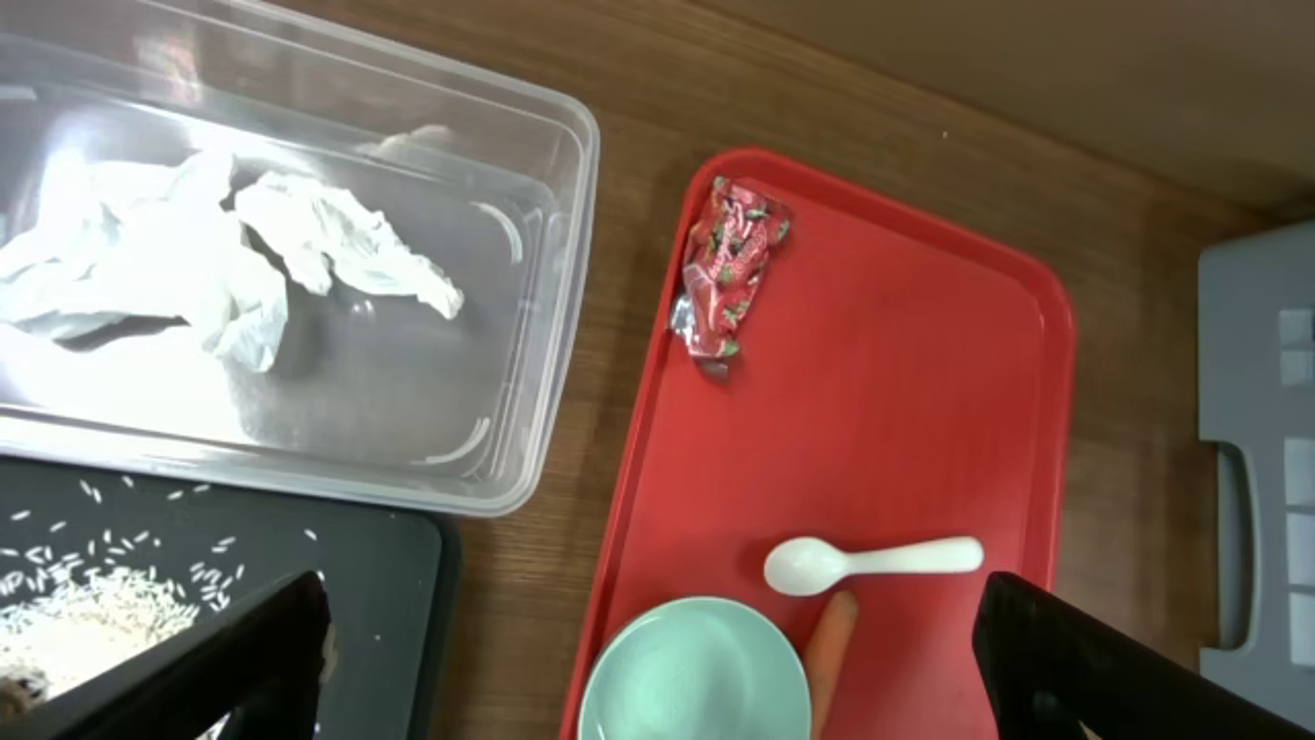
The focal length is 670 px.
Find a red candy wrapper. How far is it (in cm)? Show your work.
Position in the image: (742, 227)
Opposite edges: (684, 260), (756, 290)
Size in the image = √((756 - 684)² + (290 - 260)²) = 78 px
Actual size ≈ 4.9 cm
Depth = focal length · actual size / size in the image = 670 · 4.9 / 78 = 42.1 cm
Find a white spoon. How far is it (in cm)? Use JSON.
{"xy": [806, 568], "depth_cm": 38.5}
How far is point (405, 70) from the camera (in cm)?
28.4
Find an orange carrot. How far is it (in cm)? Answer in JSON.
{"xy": [824, 654], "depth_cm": 37.2}
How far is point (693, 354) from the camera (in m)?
0.380
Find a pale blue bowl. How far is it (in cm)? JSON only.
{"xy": [695, 679], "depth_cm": 35.5}
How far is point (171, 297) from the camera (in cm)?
30.2
